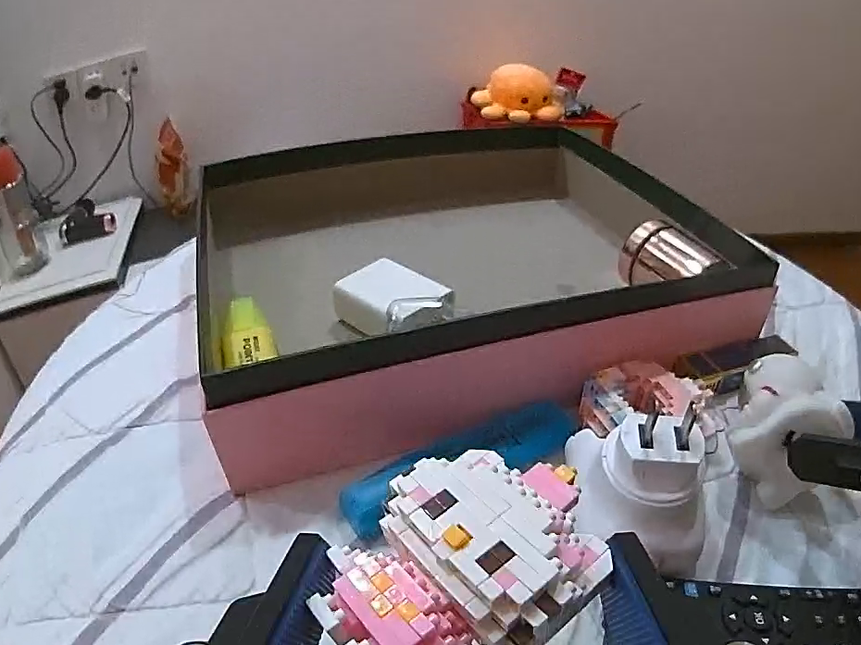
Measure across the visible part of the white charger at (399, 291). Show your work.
Physical span: about 5.5 cm
Endpoints: (333, 306), (441, 283)
Span in pixels = sqrt((441 - 333)^2 + (306 - 283)^2) = 110 px
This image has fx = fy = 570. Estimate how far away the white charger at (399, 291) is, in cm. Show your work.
Distance from the camera = focal length * physical span / span in pixels = 570 * 5.5 / 110 = 28.5 cm
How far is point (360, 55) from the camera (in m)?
1.115
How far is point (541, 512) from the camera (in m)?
0.104
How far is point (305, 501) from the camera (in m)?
0.211
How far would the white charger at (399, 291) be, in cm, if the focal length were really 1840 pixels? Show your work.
Distance from the camera = focal length * physical span / span in pixels = 1840 * 5.5 / 110 = 92.0 cm
